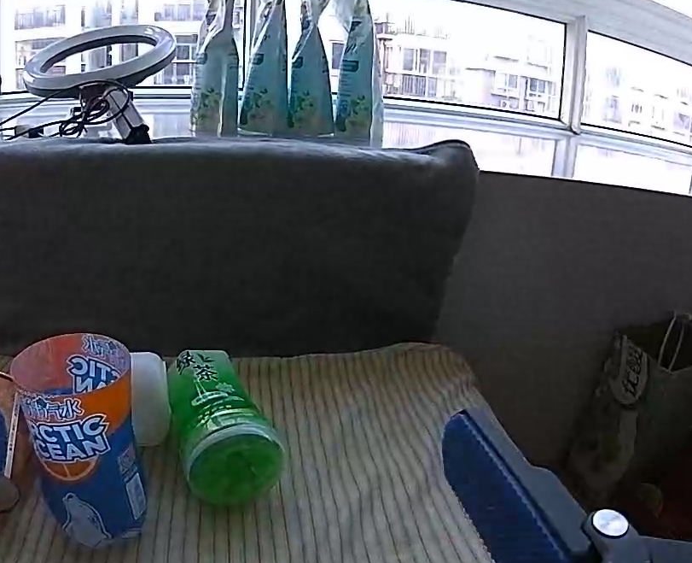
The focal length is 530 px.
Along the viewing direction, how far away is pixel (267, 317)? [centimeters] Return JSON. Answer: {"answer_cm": 53.7}
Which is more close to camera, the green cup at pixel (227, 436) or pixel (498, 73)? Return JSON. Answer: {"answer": "green cup at pixel (227, 436)"}
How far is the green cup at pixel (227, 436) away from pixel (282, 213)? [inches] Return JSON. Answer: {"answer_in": 10.1}
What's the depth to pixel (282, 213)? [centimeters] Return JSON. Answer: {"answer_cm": 50.2}
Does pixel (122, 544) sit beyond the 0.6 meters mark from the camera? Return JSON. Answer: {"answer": false}
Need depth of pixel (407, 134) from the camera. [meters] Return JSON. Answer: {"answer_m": 1.094}
